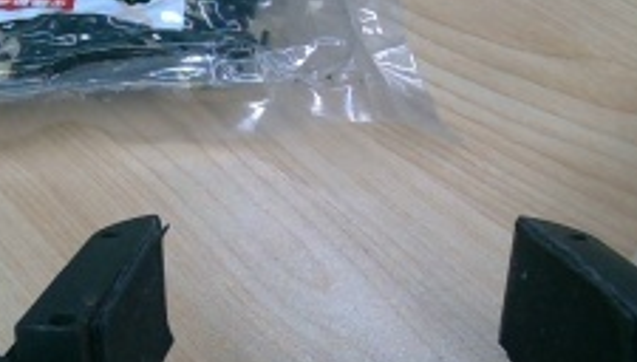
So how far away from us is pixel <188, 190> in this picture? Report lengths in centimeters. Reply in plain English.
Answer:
In this image, the depth of pixel <188, 190> is roughly 17.1 centimeters.
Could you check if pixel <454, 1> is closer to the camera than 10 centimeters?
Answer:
no
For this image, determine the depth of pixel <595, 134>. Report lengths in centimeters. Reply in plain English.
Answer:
Pixel <595, 134> lies at roughly 19.4 centimeters from the camera.
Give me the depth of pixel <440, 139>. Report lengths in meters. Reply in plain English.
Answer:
Measured from the camera, pixel <440, 139> is 0.189 meters away.
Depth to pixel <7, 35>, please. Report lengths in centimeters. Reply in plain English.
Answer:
The depth of pixel <7, 35> is 18.4 centimeters.
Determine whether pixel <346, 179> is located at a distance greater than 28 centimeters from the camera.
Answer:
no
